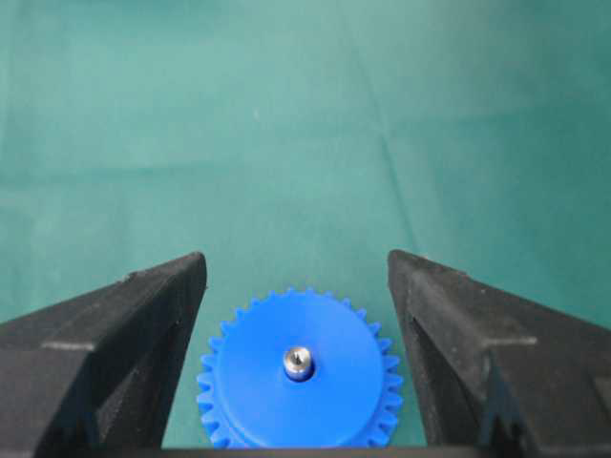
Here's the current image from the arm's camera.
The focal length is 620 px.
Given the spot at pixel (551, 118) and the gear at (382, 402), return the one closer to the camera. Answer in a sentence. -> Pretty sure it's the gear at (382, 402).
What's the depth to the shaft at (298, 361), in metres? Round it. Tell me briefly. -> About 0.24 meters.
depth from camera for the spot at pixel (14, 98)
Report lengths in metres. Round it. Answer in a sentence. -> The depth is 0.41 meters.
